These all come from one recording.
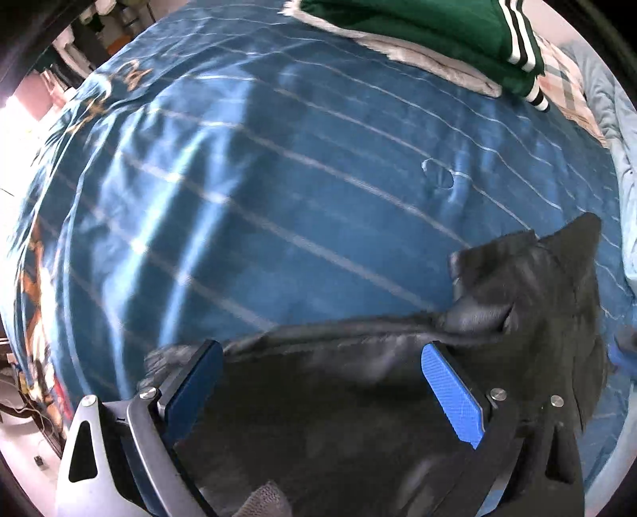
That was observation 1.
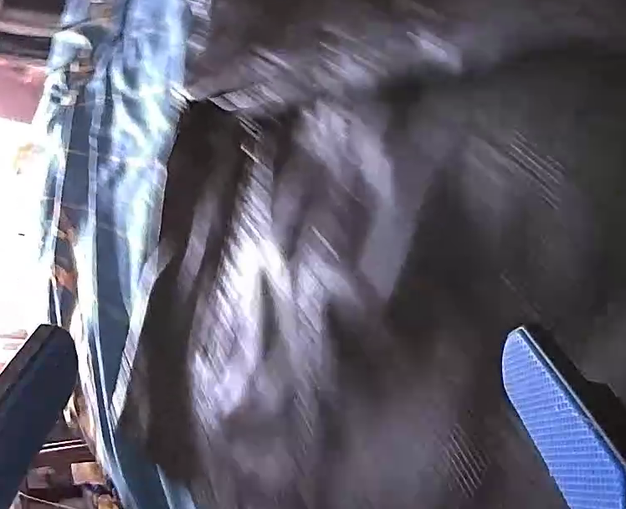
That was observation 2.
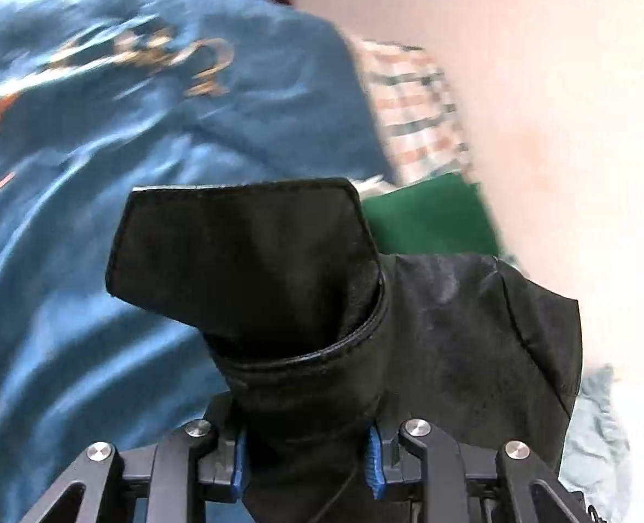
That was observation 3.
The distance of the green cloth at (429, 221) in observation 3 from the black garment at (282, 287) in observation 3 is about 44.6cm.
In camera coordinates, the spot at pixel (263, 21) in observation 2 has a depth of 27.7cm.
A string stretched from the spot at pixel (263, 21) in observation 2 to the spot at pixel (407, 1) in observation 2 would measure 10.6cm.
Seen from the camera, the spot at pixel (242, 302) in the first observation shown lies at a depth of 13.6cm.
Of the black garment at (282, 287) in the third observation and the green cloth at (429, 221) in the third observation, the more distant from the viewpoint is the green cloth.
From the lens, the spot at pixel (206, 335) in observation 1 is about 13.0cm away.
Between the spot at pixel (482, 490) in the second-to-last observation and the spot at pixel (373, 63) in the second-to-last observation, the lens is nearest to the spot at pixel (482, 490) in the second-to-last observation.
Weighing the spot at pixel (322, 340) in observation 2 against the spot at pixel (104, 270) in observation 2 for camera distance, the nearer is the spot at pixel (322, 340) in observation 2.
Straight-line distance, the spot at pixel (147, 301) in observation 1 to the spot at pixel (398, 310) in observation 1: 15.9cm.
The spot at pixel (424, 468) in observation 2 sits 19.1cm from the camera.
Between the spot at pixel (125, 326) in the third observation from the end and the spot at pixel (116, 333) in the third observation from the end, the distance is 1.3cm.
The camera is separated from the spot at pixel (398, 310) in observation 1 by 14.3cm.
